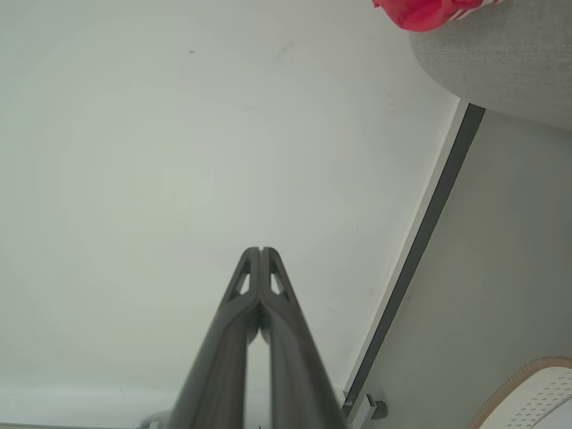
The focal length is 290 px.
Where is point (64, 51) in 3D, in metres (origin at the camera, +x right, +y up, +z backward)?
(-0.385, 0.285, -0.490)

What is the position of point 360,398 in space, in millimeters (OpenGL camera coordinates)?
(266, -652, -1004)

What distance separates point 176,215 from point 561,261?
27.93 inches

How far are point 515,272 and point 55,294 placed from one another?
1034 millimetres

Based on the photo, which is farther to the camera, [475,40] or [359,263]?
[359,263]

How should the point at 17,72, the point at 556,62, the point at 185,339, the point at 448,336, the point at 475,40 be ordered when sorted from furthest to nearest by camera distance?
the point at 185,339
the point at 448,336
the point at 17,72
the point at 475,40
the point at 556,62

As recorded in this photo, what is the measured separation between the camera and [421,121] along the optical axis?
2.092 ft

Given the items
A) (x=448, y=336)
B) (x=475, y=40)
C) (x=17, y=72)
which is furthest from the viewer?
(x=448, y=336)

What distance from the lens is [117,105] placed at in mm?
541

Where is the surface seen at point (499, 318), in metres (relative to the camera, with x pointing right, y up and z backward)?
(0.404, -0.197, -0.558)

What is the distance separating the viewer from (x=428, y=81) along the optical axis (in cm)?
60.4

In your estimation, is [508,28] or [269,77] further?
[269,77]

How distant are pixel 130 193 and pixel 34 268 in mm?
335

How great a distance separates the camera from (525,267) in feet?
1.720

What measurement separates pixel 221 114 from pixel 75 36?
0.274 metres

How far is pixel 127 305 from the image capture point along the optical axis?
2.453ft

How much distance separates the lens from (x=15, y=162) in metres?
0.554

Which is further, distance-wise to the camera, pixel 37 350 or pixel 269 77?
pixel 37 350

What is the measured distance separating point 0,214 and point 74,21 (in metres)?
0.442

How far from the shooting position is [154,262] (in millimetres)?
700

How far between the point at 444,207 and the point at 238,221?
1.634 feet

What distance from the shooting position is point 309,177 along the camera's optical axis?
25.84 inches

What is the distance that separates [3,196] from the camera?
577 mm
